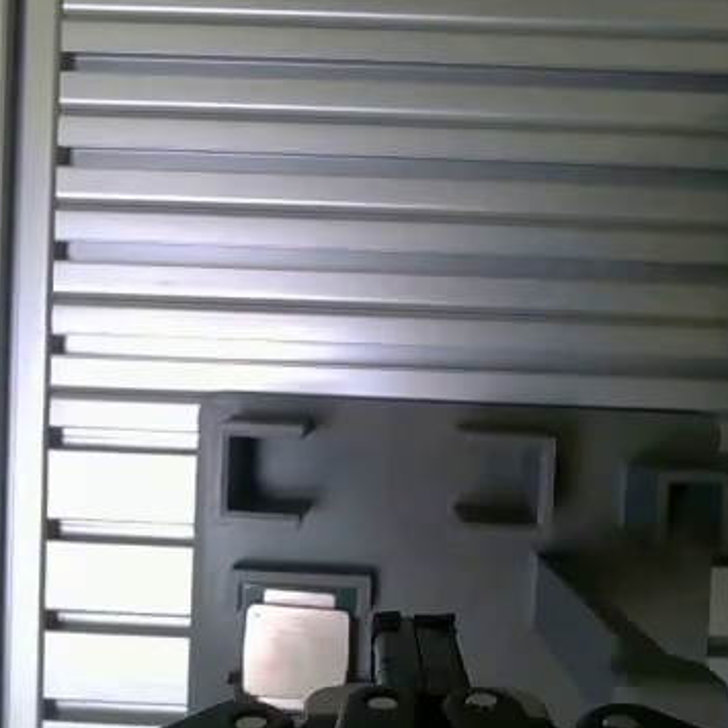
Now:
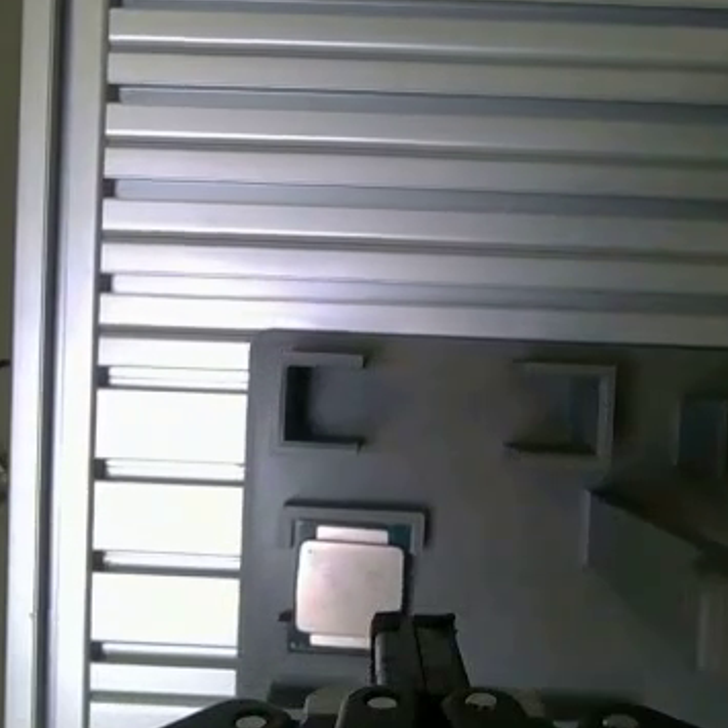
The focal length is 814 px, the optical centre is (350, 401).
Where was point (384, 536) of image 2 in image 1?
[330, 599]
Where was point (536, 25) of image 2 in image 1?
[485, 88]
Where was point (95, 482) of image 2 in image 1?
[47, 542]
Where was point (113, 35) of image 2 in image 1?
[64, 99]
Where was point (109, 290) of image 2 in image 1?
[61, 351]
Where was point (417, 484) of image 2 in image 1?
[364, 547]
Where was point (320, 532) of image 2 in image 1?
[267, 595]
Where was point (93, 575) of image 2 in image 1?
[45, 633]
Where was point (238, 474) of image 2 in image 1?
[189, 533]
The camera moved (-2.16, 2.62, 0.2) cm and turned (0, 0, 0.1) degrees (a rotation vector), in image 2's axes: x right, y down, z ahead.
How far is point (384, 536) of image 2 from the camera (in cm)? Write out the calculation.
Same point in image 1: (330, 599)
Lens distortion: small
Without the rotation = (330, 599) rotated by (0, 0, -0.1) degrees = (330, 599)
Shift in y = 599 − 536 = 63 px
Pixels from centre = 599 − 401 = 198 px
Depth = (focal length × move down − pixels from centre × move ahead) ÷ shift = (814 × 2.62 − 198 × 0.2) ÷ 63 = (2132.68 − 39.6) ÷ 63 = 2093.08 ÷ 63 = 33.2 cm
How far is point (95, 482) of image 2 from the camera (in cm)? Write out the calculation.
Same point in image 1: (47, 542)
Lens distortion: small
Without the rotation = (47, 542) rotated by (0, 0, -0.1) degrees = (47, 543)
Shift in y = 543 − 482 = 61 px
Pixels from centre = 543 − 401 = 142 px
Depth = (focal length × move down − pixels from centre × move ahead) ÷ shift = (814 × 2.62 − 142 × 0.2) ÷ 61 = (2132.68 − 28.4) ÷ 61 = 2104.28 ÷ 61 = 34.5 cm
